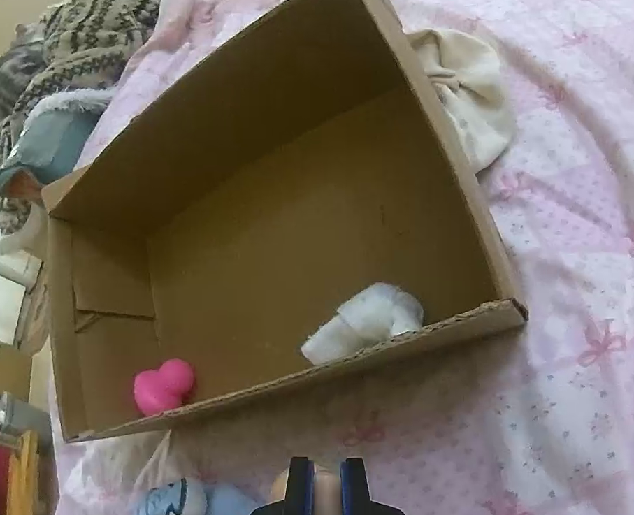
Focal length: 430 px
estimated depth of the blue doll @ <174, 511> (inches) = 8
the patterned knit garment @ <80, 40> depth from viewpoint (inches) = 30
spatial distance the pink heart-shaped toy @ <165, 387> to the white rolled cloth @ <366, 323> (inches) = 7
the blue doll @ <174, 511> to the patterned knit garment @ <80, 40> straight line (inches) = 38
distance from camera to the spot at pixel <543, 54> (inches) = 11
